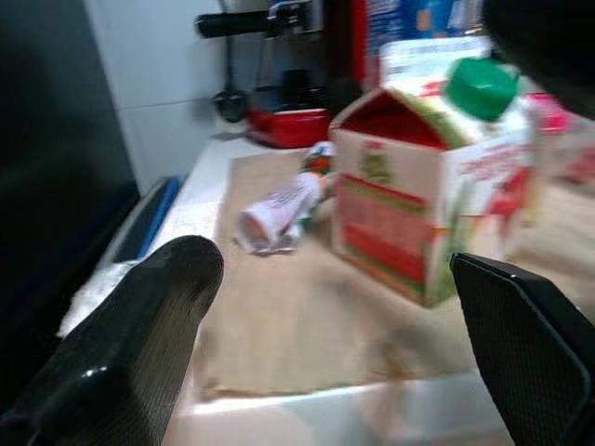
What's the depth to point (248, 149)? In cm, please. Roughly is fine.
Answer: It's roughly 47 cm from the lens.
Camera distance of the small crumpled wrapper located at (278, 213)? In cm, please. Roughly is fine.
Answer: Around 22 cm.
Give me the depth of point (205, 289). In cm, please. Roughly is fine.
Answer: About 9 cm.
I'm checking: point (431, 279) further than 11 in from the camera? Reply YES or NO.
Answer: NO
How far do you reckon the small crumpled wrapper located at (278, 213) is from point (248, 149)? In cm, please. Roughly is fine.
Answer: About 27 cm apart.
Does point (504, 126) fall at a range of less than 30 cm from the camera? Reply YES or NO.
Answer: YES
